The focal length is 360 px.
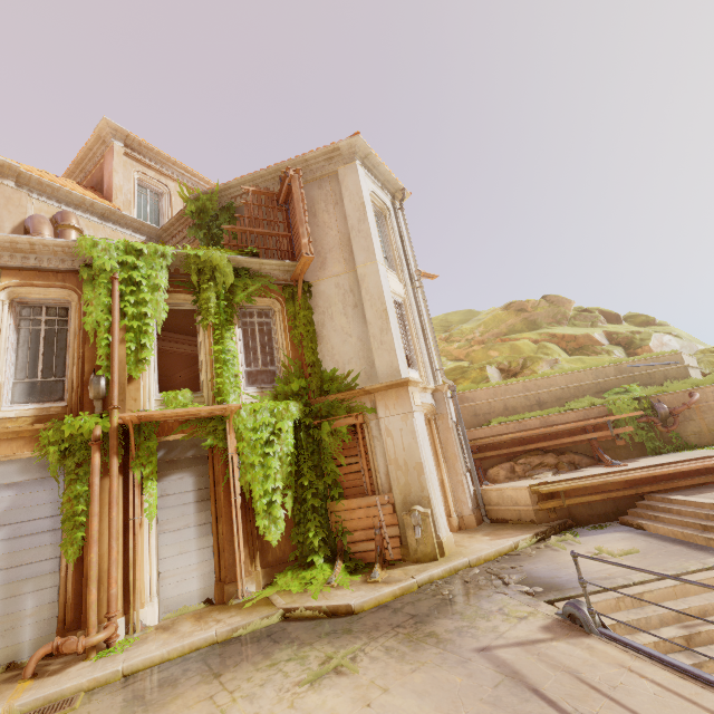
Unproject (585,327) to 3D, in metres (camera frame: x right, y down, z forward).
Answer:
(16.05, -2.08, 25.11)

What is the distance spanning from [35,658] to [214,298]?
8.26 m

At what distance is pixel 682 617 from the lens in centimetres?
561

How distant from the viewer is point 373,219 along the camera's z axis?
12.0m

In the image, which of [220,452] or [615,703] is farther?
[220,452]

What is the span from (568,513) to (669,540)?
8.13 feet

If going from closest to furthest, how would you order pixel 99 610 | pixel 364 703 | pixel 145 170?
pixel 364 703 < pixel 99 610 < pixel 145 170

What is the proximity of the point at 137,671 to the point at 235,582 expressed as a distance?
8.26ft

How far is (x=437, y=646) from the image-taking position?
17.3ft

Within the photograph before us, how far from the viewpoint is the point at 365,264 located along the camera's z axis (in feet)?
36.9

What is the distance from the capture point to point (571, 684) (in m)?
4.05

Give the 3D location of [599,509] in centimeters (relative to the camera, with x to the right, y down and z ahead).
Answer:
(679, 426, 998)

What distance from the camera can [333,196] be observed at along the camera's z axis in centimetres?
1232

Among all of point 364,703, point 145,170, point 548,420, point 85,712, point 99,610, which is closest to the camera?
point 364,703

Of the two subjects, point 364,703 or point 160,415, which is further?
point 160,415

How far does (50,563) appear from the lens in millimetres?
7441

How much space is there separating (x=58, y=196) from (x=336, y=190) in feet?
30.7

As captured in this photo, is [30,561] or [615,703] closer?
[615,703]

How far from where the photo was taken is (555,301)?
26875 mm

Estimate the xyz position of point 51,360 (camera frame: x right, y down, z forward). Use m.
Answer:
(-7.48, 0.10, 8.75)

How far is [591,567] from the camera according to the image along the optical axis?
7.15 metres

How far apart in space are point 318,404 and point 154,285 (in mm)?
5449

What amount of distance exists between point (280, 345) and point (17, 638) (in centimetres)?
832
